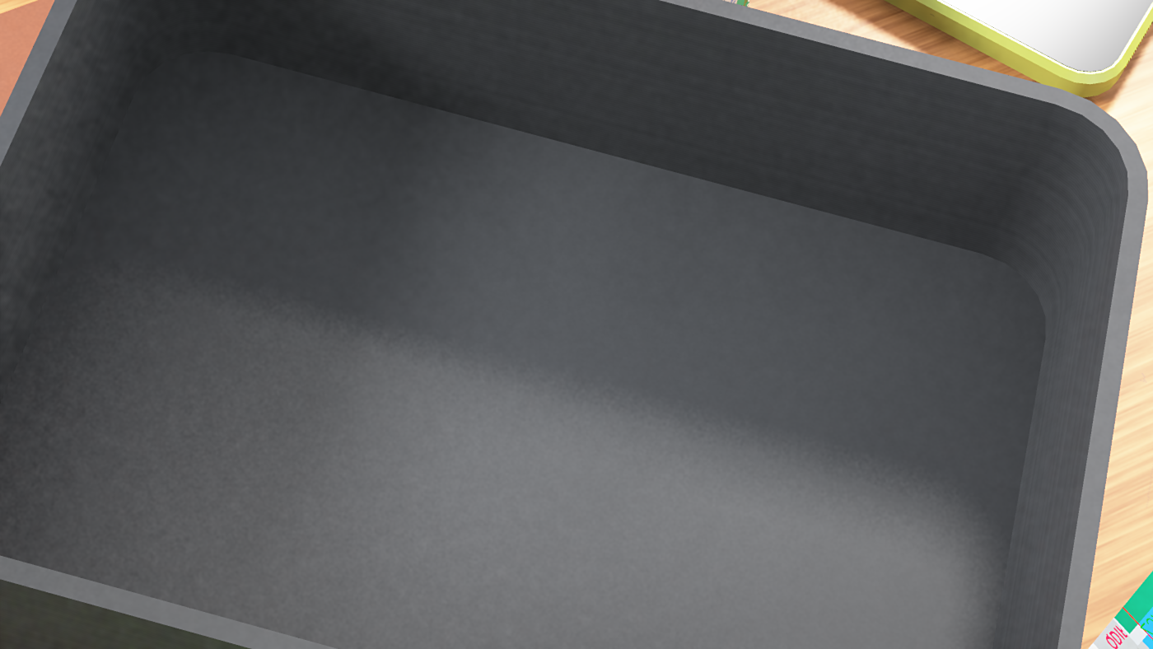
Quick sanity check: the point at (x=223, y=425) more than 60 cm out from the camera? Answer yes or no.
No
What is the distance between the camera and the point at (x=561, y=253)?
Roughly 44.6 cm
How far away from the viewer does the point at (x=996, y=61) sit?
Roughly 48.3 cm
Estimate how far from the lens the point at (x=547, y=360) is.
Roughly 43.4 cm
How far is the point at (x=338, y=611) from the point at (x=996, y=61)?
Roughly 18.9 cm
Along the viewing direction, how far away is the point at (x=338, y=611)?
Roughly 40.6 cm
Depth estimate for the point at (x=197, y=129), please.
Roughly 45.2 cm
